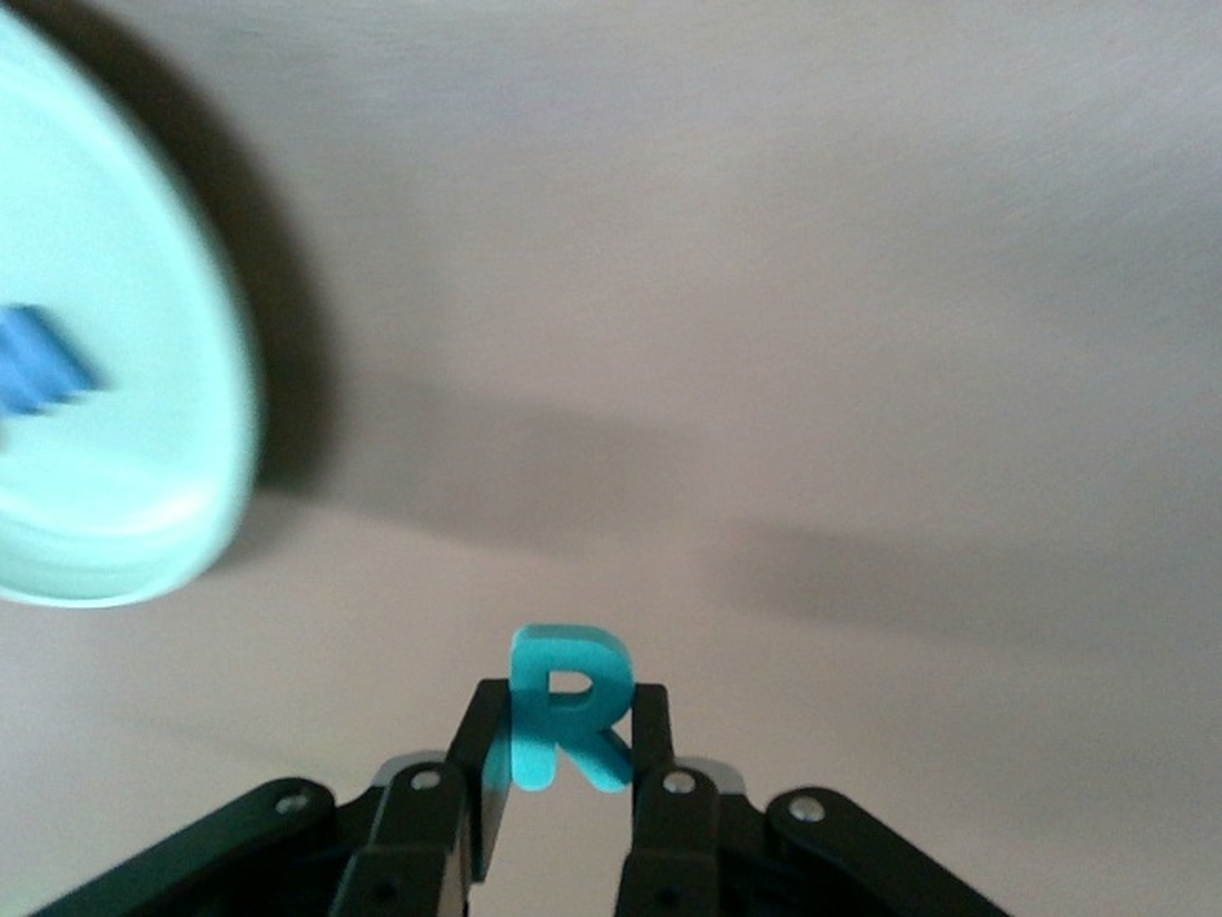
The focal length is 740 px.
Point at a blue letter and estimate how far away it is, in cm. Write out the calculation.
Pixel: (569, 721)
Endpoints: (571, 625), (571, 757)
Apparent size = 757 - 625 = 132 px
Actual size ≈ 2.8 cm
Depth = focal length · actual size / apparent size = 740 · 2.8 / 132 = 15.7 cm
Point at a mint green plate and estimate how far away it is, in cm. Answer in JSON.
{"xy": [128, 478], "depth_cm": 25.3}
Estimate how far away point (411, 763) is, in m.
0.126
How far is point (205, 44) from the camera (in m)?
0.189
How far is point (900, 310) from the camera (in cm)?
19.0
